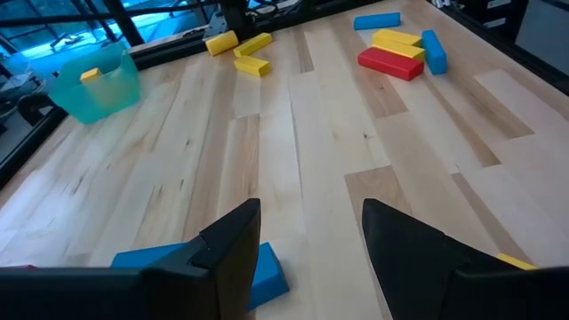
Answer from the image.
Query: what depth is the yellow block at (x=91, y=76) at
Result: 50.3cm.
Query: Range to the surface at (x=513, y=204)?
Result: 21.7cm.
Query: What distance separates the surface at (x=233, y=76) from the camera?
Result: 50.4cm.
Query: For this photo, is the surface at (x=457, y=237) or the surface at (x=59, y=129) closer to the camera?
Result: The surface at (x=457, y=237).
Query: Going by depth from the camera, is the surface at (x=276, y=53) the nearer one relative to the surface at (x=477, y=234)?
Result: No.
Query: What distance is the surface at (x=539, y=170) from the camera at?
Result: 23.2cm.
